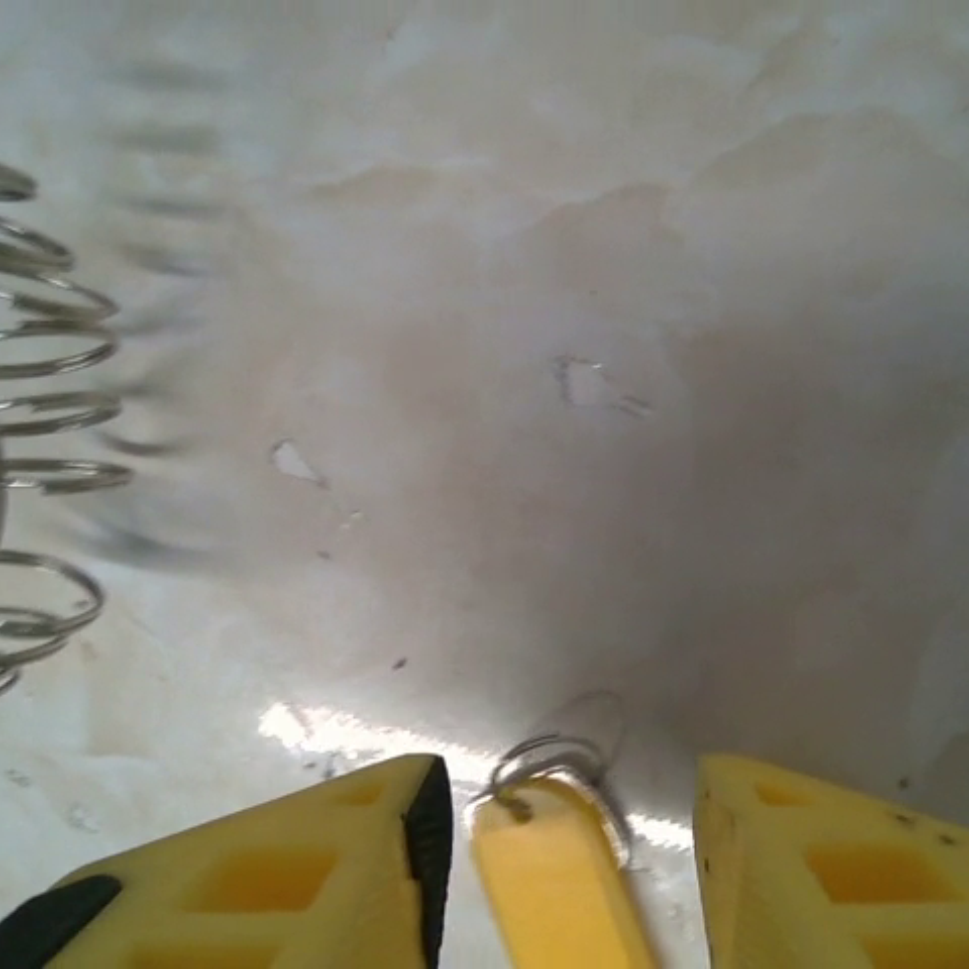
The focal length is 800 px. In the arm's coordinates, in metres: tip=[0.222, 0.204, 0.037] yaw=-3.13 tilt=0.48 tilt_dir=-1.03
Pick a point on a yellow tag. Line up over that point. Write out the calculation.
Yellow tag: at (550, 869)
Going straight down, the gripper lands at: (618, 715)
Error right in the picture ~ -0.010 m
Error up in the picture ~ -0.024 m
Picture right, in the arm's axes = (cos(yaw), sin(yaw)) = (cos(-3.13), sin(-3.13)) = (-1.000, -0.012)
Picture up, in the arm's axes = (-sin(yaw), cos(yaw)) = (0.012, -1.000)
Move = error right * picture right + error up * picture up = -0.010 * (-1.000, -0.012) + (-0.024) * (0.012, -1.000) = (0.010, 0.024) m
Target = tip + move = (0.222, 0.204) + (0.010, 0.024) = (0.232, 0.228) m
Length of the move = sqrt(0.010**2 + 0.024**2) = 0.026 m
Lined up before moving (within 0.02 m)? 0.026 >= 0.02, so no
